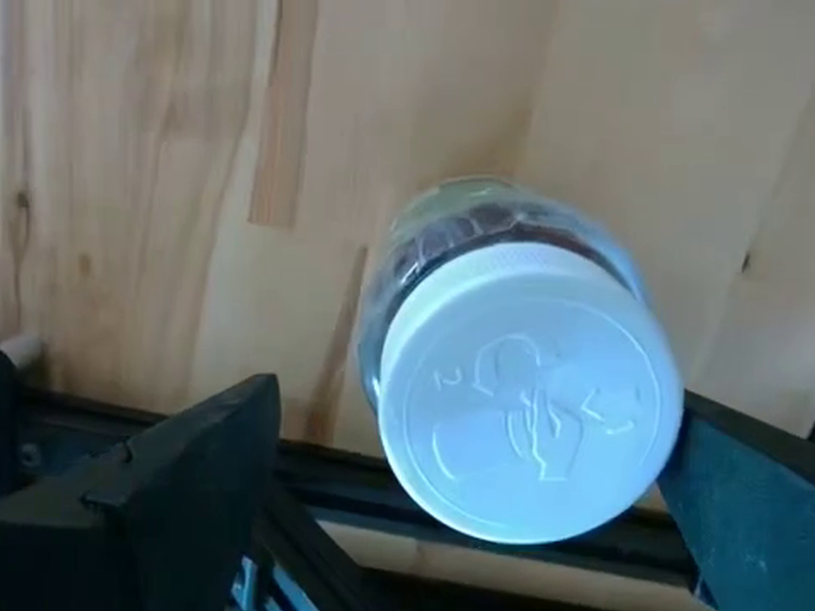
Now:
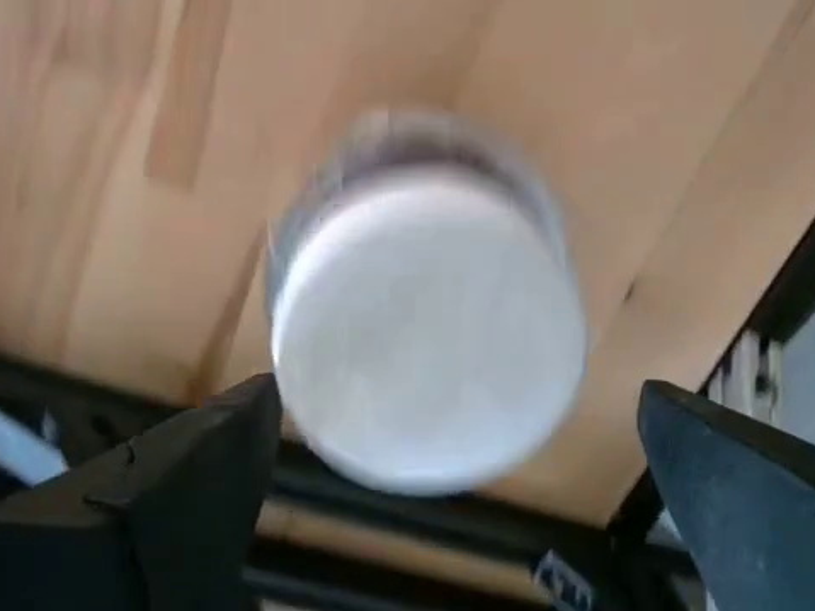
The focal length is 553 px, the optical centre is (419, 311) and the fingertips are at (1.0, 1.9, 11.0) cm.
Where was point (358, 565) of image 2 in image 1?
[495, 596]
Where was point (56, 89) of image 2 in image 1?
[168, 153]
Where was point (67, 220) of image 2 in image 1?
[184, 273]
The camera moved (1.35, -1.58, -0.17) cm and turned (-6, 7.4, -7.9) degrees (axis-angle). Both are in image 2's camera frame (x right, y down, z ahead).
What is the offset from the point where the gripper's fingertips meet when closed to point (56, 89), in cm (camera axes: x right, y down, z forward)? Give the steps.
Match in image 1: (168, 153)
Lens distortion: small
Without the rotation = (168, 153) rotated by (6, -7.4, 7.9) degrees = (95, 32)
Parallax in y = 32 - 89 = -57 px
Pixels from centre = 32 - 311 = -279 px
Depth = (focal length × move down - pixels from centre × move ahead) / parallax = (553 × (-1.58) - (-279) × (-0.17)) / (-57) = (-873.74 - 47.43) / (-57) = -921.17 / (-57) = 16.2 cm
Right of the camera ≈ -10.8 cm
Down from the camera ≈ -6.6 cm
From the fingertips = (right, down, depth) - fingertips = (-10.8, -6.6, 16.2) - (1.0, 1.9, 11.0) = (-11.8, -8.5, 5.2) cm
Between the fingers? no
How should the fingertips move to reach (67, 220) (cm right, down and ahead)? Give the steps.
Match in image 1: (184, 273)
Lens distortion: small
Without the rotation = (184, 273) rotated by (6, -7.4, 7.9) degrees = (102, 170)
Parallax in y = 170 - 220 = -50 px
Pixels from centre = 170 - 311 = -141 px
Depth = (focal length × move down - pixels from centre × move ahead) / parallax = (553 × (-1.58) - (-141) × (-0.17)) / (-50) = (-873.74 - 23.97) / (-50) = -897.71 / (-50) = 18.0 cm
Right of the camera = (x - centre x) × depth / focal length = (67 - 419) × 18.0 / 553 = -11.5 cm
Down from the camera = (y - centre y) × depth / focal length = (220 - 311) × 18.0 / 553 = -3.0 cm
From the fingertips = (right, down, depth) - fingertips = (-11.5, -3.0, 18.0) - (1.0, 1.9, 11.0) = (-12.5, -4.9, 7.0) cm
Between the fingers? no
